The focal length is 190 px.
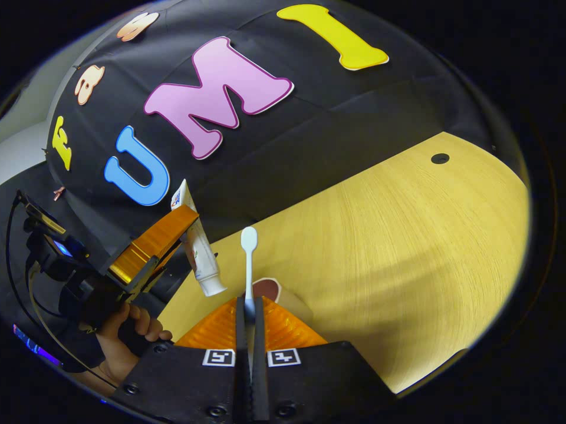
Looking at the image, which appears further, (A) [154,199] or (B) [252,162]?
(A) [154,199]

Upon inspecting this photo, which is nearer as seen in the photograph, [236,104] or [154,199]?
[236,104]

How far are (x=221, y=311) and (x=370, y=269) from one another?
0.792 feet

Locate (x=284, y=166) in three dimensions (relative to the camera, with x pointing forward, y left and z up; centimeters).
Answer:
(53.4, -0.8, 14.8)

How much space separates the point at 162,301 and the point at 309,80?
1334mm

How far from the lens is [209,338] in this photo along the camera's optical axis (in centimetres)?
7.2

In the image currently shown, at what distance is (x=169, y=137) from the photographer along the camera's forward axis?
46.7 cm

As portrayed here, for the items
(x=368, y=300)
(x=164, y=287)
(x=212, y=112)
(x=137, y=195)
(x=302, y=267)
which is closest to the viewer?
(x=368, y=300)

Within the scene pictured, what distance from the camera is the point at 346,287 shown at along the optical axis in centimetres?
26.6

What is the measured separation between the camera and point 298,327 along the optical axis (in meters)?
0.091

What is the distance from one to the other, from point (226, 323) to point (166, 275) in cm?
107.0

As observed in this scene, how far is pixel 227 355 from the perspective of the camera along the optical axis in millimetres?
55

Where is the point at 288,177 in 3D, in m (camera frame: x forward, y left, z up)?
(0.562, -0.017, 0.116)

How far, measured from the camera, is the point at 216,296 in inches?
17.91

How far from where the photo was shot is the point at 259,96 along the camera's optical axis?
38.9 cm

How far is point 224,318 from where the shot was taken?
9.6 centimetres

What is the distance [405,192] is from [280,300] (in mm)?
342

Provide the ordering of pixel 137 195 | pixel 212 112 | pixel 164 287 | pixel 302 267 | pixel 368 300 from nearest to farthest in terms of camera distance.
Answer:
pixel 368 300, pixel 302 267, pixel 212 112, pixel 137 195, pixel 164 287

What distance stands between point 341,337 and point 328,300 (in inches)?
3.12

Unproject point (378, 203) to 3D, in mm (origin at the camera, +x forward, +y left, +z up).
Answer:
(379, -211, 22)

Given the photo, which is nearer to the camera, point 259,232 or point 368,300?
point 368,300

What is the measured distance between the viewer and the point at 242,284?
1.438 ft

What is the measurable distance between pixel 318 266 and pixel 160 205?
0.646 m
